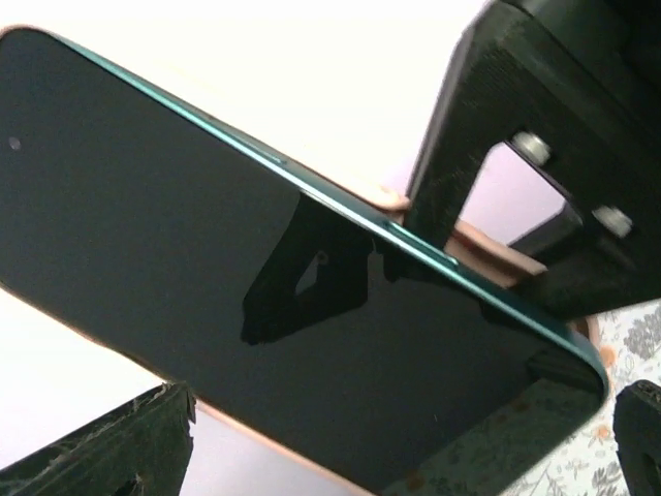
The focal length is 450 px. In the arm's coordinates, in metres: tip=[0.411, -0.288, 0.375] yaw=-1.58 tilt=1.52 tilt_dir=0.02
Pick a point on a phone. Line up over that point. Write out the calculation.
Phone: pixel (201, 255)
Going straight down, the gripper lands at: (464, 483)
Error right in the image ≈ -0.025 m
Error up in the image ≈ 0.019 m
Image right, in the arm's axes = (cos(yaw), sin(yaw)) = (cos(-1.58), sin(-1.58)) = (-0.009, -1.000)
Image up, in the arm's axes = (-sin(yaw), cos(yaw)) = (1.000, -0.009)
Move = error right * image right + error up * image up = -0.025 * (-0.009, -1.000) + 0.019 * (1.000, -0.009) = (0.019, 0.025) m
New position = tip + move = (0.411, -0.288) + (0.019, 0.025) = (0.430, -0.263) m
Length of the move = sqrt(0.019^2 + 0.025^2) = 0.031 m
Already lined up (within 0.02 m)? 0.031 >= 0.02, so no
